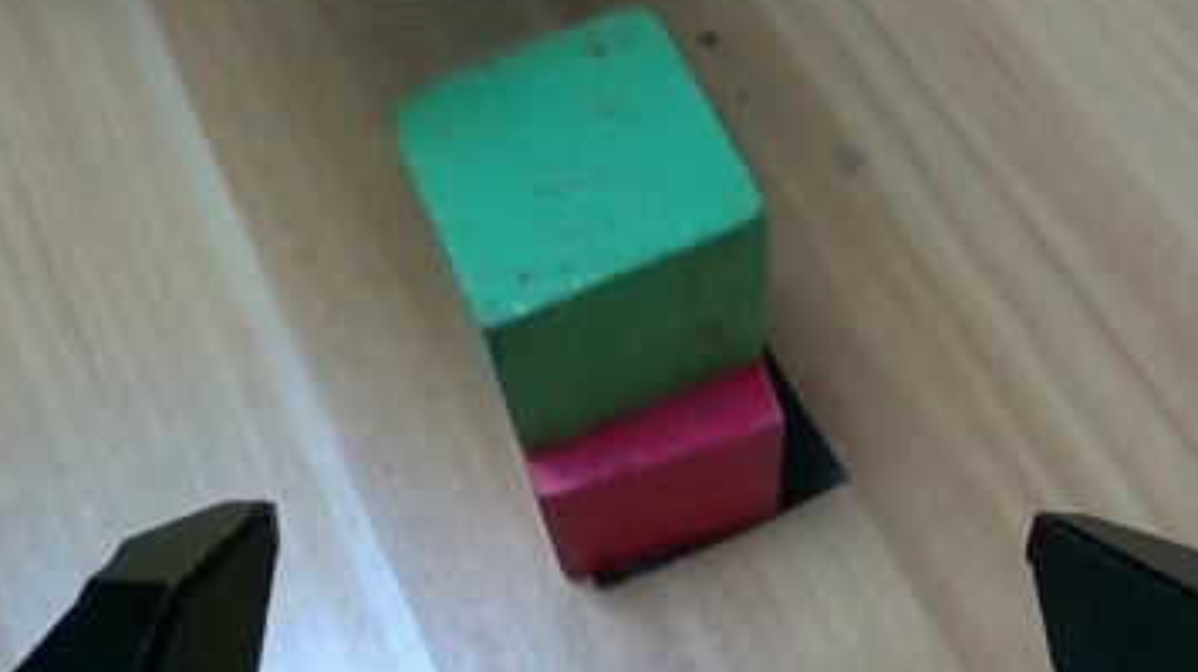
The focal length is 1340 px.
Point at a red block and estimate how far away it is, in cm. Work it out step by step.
Pixel: (683, 471)
Endpoints: (549, 525), (784, 431)
Size in the image = sqrt((784 - 549)^2 + (525 - 431)^2) = 253 px
Real size ≈ 4.1 cm
Distance = focal length * real size / size in the image = 1340 * 4.1 / 253 = 21.7 cm
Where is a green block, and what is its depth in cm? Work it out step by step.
Pixel: (585, 187)
Endpoints: (531, 48), (671, 392)
Size in the image = sqrt((671 - 531)^2 + (392 - 48)^2) = 371 px
Real size ≈ 5.5 cm
Distance = focal length * real size / size in the image = 1340 * 5.5 / 371 = 19.9 cm
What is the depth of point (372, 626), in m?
0.245
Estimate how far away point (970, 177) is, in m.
0.266
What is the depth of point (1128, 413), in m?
0.242
